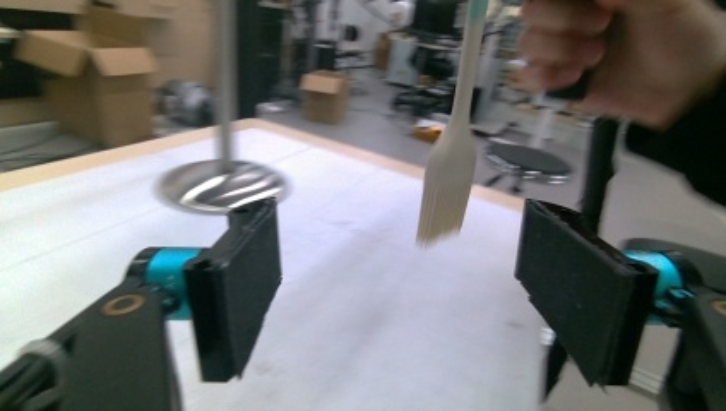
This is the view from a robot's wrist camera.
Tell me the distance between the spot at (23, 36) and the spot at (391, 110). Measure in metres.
2.80
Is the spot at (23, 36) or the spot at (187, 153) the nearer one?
spot at (187, 153)
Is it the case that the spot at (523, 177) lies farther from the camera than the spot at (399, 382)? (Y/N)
Y.
